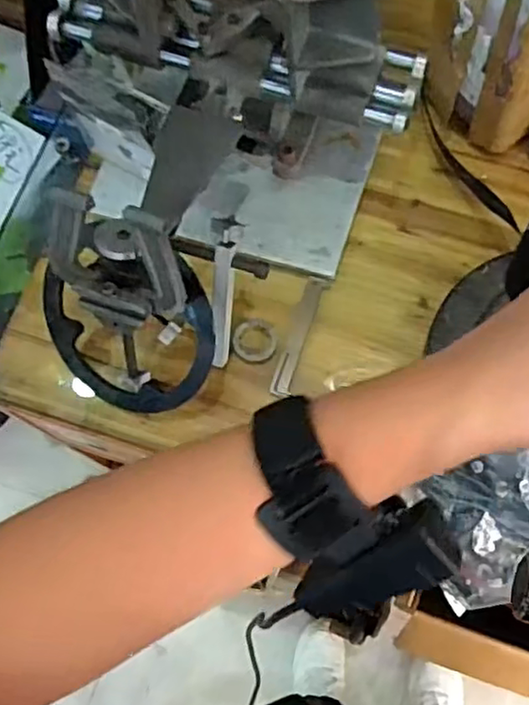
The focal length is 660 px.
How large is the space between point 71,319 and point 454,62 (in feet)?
1.538

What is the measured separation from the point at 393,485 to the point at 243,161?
1.909 feet

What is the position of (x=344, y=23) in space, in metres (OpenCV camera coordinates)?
(0.071, -0.279, 0.596)

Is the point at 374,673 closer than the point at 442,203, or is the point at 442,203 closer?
the point at 442,203

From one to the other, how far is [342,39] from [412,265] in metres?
0.225

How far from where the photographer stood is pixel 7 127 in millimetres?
1286

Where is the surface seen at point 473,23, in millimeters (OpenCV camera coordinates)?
(196, -303, 635)

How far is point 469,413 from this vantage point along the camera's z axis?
229 mm

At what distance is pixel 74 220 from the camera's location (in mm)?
550

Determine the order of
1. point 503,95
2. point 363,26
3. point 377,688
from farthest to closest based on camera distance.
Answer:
point 377,688, point 503,95, point 363,26

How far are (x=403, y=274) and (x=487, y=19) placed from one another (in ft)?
0.791

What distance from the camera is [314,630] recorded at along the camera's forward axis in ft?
4.100

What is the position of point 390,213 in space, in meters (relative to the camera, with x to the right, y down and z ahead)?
(0.142, -0.154, 0.750)

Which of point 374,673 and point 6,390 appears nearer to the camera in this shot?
point 6,390

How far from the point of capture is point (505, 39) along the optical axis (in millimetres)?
624

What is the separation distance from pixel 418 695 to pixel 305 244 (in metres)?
0.941

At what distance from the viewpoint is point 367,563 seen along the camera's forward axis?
0.866 ft

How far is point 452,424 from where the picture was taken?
0.230 meters

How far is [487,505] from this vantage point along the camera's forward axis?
0.569 metres

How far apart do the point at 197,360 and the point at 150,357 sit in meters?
0.058

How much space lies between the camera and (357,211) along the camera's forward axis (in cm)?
74.6

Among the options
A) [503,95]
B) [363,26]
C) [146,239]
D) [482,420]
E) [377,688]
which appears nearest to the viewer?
[482,420]
